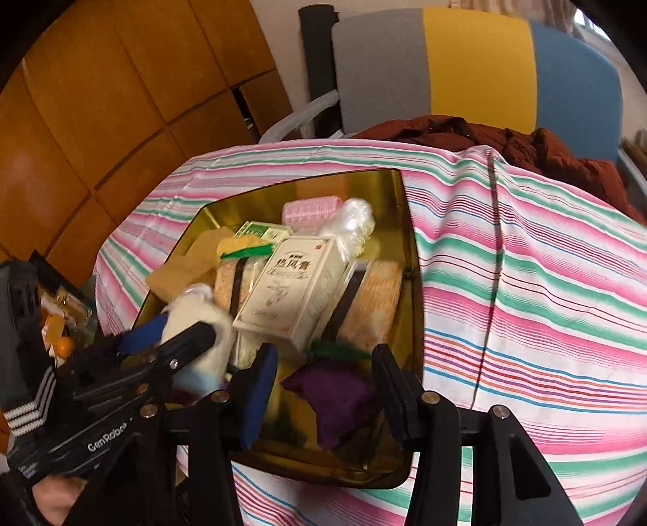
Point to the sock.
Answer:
(196, 317)

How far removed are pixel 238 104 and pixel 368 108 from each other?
650mm

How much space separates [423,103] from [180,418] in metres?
0.970

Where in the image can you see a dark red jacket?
(526,150)

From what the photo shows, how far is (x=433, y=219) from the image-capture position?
256 millimetres

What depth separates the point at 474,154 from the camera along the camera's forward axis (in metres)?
0.310

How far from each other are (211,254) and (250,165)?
30.6cm

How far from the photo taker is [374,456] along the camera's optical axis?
13.6 cm

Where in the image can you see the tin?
(409,243)

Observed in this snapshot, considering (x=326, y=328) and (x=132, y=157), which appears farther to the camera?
(x=132, y=157)

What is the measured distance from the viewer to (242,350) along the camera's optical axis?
6.95 inches

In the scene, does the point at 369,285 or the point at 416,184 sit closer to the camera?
the point at 369,285

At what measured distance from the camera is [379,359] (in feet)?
0.337

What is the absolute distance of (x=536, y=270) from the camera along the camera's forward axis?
178 millimetres

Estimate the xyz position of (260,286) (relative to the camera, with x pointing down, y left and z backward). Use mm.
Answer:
(2, 48, -187)

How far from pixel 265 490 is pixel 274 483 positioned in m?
0.011

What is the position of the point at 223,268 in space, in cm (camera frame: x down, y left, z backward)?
(-1.4, 8.9, -21.3)

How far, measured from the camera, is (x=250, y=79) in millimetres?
911

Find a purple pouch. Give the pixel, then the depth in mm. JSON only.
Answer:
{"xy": [336, 397], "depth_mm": 140}

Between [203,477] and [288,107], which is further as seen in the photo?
[288,107]

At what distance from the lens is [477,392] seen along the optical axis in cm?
14.5
